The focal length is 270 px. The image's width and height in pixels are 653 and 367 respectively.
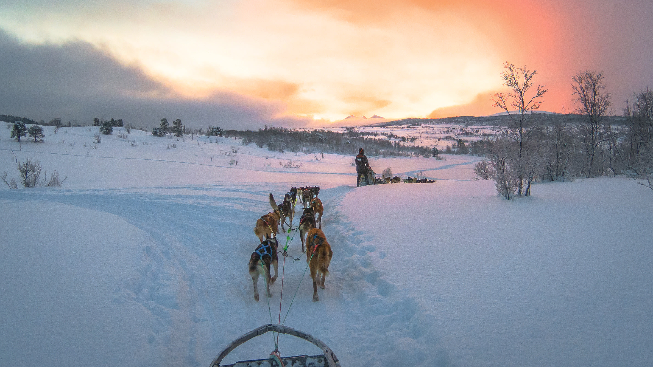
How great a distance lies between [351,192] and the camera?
11.2m

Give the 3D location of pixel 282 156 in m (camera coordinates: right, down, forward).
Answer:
(-4.50, -2.77, 27.17)

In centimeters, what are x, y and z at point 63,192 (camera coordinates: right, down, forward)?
(-979, 32, 998)

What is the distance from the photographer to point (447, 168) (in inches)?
1096

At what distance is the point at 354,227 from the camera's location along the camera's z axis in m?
6.42

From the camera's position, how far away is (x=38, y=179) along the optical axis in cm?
1162

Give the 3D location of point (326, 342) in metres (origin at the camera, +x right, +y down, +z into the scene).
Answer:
(0.00, 1.83, 3.08)

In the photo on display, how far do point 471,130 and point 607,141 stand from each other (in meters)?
57.5

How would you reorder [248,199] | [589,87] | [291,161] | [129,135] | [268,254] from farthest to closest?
1. [129,135]
2. [291,161]
3. [589,87]
4. [248,199]
5. [268,254]

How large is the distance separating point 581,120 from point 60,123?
50.8 m

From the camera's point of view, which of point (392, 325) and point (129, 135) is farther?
point (129, 135)

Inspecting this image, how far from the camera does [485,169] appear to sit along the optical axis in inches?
632

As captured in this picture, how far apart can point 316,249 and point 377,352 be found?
1.56 m

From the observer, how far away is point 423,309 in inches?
119

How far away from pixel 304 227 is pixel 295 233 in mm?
1728

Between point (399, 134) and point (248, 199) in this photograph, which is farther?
point (399, 134)

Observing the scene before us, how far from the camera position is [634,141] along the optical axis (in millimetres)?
13547

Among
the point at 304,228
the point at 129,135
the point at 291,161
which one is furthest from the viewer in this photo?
the point at 129,135

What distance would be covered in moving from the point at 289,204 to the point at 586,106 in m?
16.2

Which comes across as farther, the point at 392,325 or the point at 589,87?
the point at 589,87

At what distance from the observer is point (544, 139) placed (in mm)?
10156

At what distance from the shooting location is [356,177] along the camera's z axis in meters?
19.3

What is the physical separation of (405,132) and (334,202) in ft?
226
